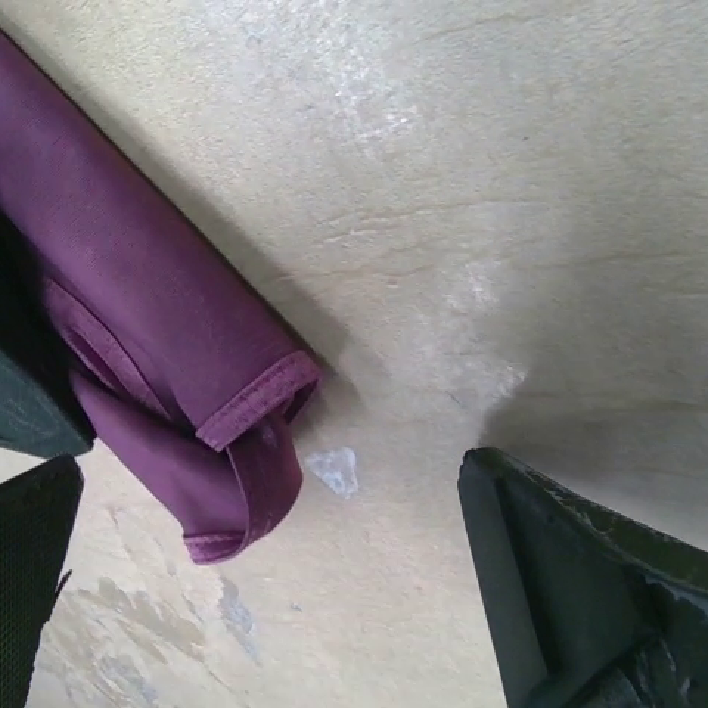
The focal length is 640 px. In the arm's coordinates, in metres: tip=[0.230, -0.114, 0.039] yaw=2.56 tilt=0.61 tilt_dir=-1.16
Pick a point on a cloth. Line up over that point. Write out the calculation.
Cloth: at (196, 375)
Where the gripper would land: (338, 407)
Offset right in the image ≈ -0.025 m
Offset up in the image ≈ 0.016 m
Image right, in the arm's axes = (cos(yaw), sin(yaw)) = (cos(2.56), sin(2.56)) = (-0.836, 0.549)
Image up, in the arm's axes = (-sin(yaw), cos(yaw)) = (-0.549, -0.836)
Move = offset right × image right + offset up × image up = -0.025 × (-0.836, 0.549) + 0.016 × (-0.549, -0.836) = (0.012, -0.027) m
Goal = tip + move = (0.230, -0.114) + (0.012, -0.027) = (0.242, -0.141) m
Length of the move = √(0.012² + (-0.027)²) = 0.030 m
Already lined up (within 0.02 m)? 0.030 ≥ 0.02, so no
